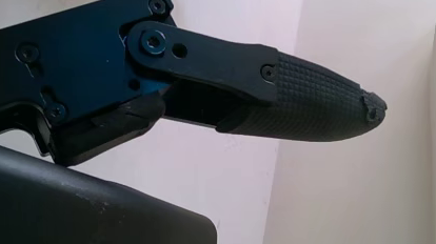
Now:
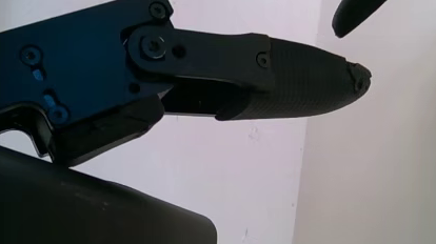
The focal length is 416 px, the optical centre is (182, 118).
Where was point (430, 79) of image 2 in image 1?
[402, 89]
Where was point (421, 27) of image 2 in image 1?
[396, 39]
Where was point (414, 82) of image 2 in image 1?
[387, 91]
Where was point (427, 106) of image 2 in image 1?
[398, 115]
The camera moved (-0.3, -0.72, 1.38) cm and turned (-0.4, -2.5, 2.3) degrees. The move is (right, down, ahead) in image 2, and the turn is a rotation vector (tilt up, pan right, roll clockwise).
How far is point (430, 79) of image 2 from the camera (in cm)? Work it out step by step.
Same point in image 1: (402, 89)
Lens distortion: small
Without the rotation = (402, 89) rotated by (0.4, 2.5, -2.3) degrees = (424, 76)
Shift in x = 424 - 430 = -6 px, too small to triangulate
Estimated depth: about 81.6 cm
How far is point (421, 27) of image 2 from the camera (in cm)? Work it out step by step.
Same point in image 1: (396, 39)
Lens distortion: small
Without the rotation = (396, 39) rotated by (0.4, 2.5, -2.3) degrees = (416, 25)
Shift in x = 416 - 421 = -5 px, too small to triangulate
Estimated depth: about 87.2 cm
